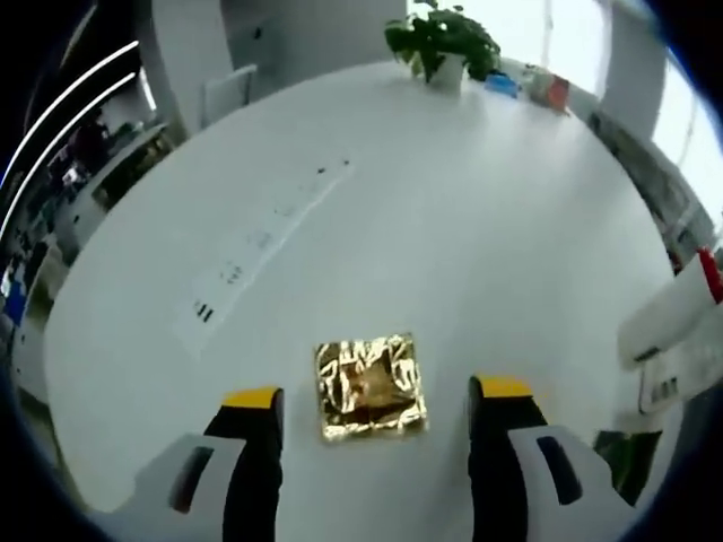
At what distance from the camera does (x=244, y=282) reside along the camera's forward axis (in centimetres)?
18.4

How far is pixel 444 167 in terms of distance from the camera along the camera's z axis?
0.266 meters

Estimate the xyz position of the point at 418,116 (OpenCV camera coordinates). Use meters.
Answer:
(0.096, -0.288, 0.378)

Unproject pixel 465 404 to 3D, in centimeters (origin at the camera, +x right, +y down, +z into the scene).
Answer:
(6.1, 8.3, 12.2)

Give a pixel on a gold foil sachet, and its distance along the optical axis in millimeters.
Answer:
(371, 387), 133 millimeters

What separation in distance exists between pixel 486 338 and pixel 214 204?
1.071 feet

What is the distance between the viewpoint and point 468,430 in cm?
11.2

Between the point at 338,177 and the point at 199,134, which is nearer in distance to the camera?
the point at 338,177

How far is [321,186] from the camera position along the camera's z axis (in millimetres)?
251

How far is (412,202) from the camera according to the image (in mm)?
227

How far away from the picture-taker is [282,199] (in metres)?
0.244

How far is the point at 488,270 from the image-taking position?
0.582 feet

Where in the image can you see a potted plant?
(444, 45)

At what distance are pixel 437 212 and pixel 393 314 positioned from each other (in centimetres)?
11.2

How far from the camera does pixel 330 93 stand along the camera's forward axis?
21.21 inches

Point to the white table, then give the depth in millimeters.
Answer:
(452, 215), 215 millimeters

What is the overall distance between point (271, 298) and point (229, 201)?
165mm

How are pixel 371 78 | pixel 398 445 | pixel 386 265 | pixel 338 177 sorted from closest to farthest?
pixel 398 445, pixel 386 265, pixel 338 177, pixel 371 78

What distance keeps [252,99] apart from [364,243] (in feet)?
11.292

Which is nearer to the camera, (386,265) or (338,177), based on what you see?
(386,265)
